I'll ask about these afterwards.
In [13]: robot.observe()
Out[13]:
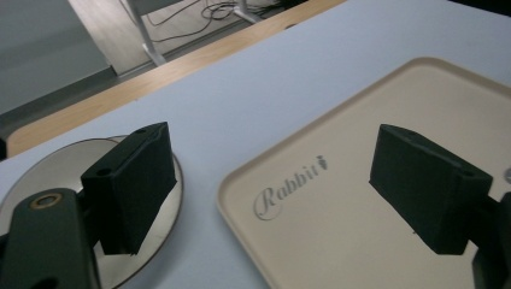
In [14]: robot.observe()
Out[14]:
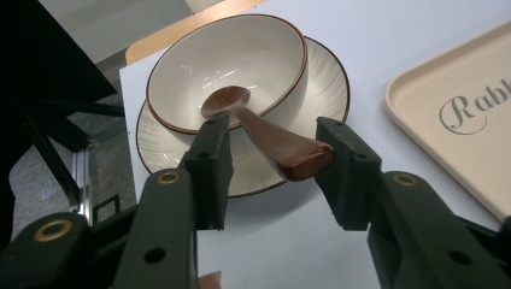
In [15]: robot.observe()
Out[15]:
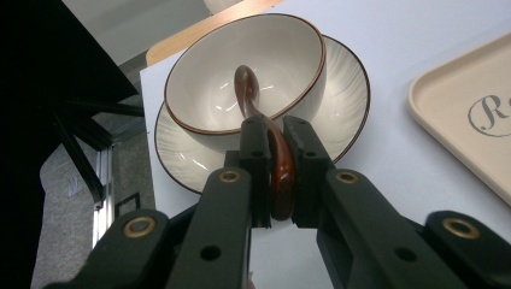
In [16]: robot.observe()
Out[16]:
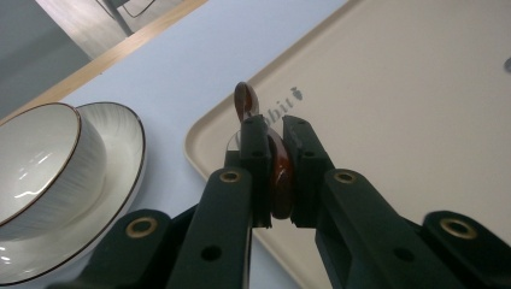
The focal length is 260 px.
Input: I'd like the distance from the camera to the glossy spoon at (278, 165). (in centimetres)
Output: 9.3 cm
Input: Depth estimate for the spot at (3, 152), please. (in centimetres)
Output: 23.1 cm
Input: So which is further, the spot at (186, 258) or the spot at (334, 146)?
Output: the spot at (334, 146)
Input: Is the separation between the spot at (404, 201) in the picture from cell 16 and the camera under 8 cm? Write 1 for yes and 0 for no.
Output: 0
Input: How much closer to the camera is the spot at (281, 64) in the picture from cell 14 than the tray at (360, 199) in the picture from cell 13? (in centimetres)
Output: 6.0 cm
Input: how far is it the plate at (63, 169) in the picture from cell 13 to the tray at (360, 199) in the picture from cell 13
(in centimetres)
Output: 29.6 cm
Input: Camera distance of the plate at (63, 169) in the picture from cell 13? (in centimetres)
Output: 25.3 cm
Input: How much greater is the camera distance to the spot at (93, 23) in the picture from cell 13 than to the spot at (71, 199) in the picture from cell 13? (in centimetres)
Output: 214.8 cm
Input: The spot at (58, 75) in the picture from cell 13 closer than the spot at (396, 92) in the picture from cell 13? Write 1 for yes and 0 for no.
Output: 0
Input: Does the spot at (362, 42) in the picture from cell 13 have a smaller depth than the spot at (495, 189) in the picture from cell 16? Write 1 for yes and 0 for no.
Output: 0
